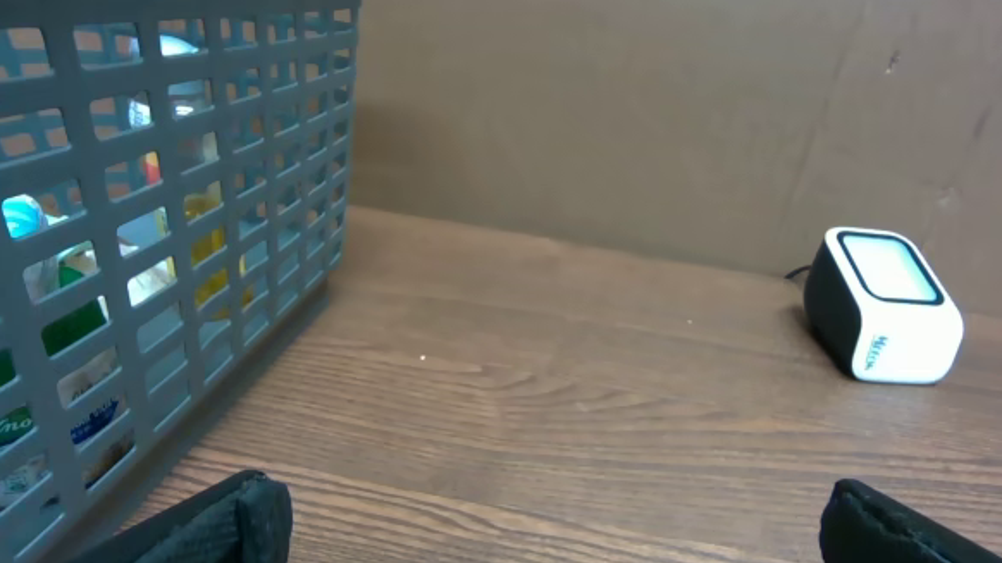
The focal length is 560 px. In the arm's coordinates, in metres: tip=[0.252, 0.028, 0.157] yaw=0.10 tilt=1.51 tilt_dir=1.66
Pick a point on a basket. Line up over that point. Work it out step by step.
Basket: pixel (188, 236)
Spot straight below the gripper: below the picture
Offset right in the picture: about -0.162 m
Offset up in the picture: about 0.171 m
Picture right, in the arm's axes = (cos(yaw), sin(yaw)) = (cos(0.10), sin(0.10)) = (0.995, 0.100)
Picture up, in the arm's axes = (-sin(yaw), cos(yaw)) = (-0.100, 0.995)
Move = offset right * picture right + offset up * picture up = -0.162 * (0.995, 0.100) + 0.171 * (-0.100, 0.995) = (-0.178, 0.154) m
New position = tip + move = (0.252, 0.028) + (-0.178, 0.154) = (0.074, 0.182) m
Length of the move = sqrt((-0.178)^2 + 0.154^2) = 0.235 m
Lined up to begin with (within 0.02 m)? 0.235 >= 0.02, so no
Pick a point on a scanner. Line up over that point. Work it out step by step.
Scanner: pixel (882, 305)
Spot straight below the gripper: below the picture
Offset right in the picture: about 0.277 m
Offset up in the picture: about 0.316 m
Picture right, in the arm's axes = (cos(yaw), sin(yaw)) = (cos(0.10), sin(0.10)) = (0.995, 0.100)
Picture up, in the arm's axes = (-sin(yaw), cos(yaw)) = (-0.100, 0.995)
Move = offset right * picture right + offset up * picture up = 0.277 * (0.995, 0.100) + 0.316 * (-0.100, 0.995) = (0.244, 0.342) m
New position = tip + move = (0.252, 0.028) + (0.244, 0.342) = (0.496, 0.370) m
Length of the move = sqrt(0.244^2 + 0.342^2) = 0.420 m
Lined up to begin with (within 0.02 m)? 0.420 >= 0.02, so no
